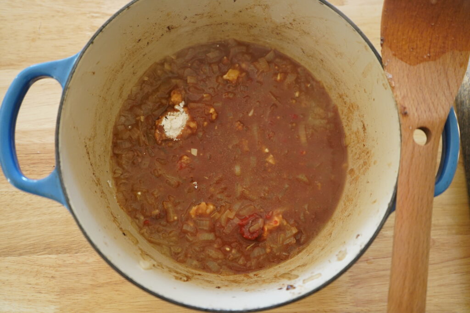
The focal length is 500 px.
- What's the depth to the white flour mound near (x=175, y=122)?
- about 17.5 inches
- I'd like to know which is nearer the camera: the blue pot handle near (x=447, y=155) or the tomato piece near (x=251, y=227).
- the blue pot handle
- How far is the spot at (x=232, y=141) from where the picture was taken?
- about 17.5 inches
